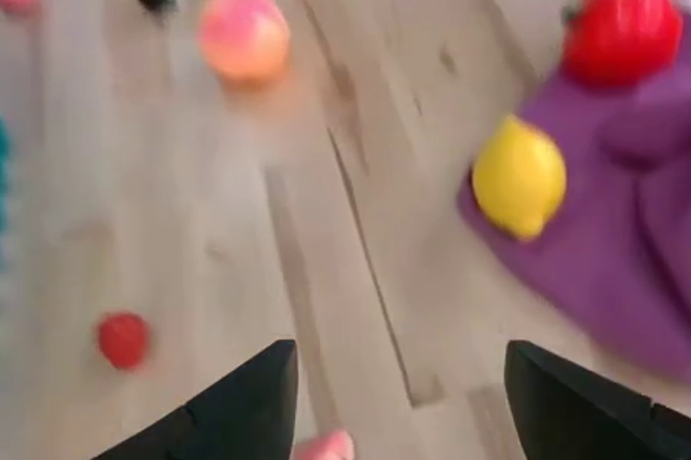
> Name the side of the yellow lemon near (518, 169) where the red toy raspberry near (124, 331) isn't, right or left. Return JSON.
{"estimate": "right"}
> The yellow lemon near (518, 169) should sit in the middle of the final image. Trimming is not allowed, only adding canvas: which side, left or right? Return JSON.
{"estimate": "right"}
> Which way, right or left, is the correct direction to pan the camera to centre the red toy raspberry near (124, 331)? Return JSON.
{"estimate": "left"}
